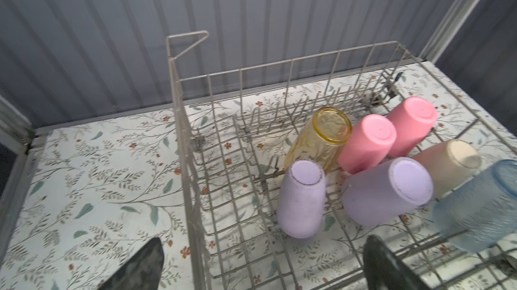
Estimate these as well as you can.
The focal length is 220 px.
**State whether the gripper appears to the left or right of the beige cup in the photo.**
Left.

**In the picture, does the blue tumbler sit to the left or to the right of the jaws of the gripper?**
Right.

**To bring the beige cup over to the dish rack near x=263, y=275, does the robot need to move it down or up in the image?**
Down.

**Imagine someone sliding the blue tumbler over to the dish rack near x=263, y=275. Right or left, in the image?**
Left.

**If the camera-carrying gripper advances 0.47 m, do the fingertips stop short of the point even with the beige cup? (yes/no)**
No.

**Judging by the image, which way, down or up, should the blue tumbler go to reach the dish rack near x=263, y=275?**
Down.

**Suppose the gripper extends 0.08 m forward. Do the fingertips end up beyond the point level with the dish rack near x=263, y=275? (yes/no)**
No.

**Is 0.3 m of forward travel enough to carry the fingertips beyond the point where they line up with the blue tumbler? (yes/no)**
Yes.

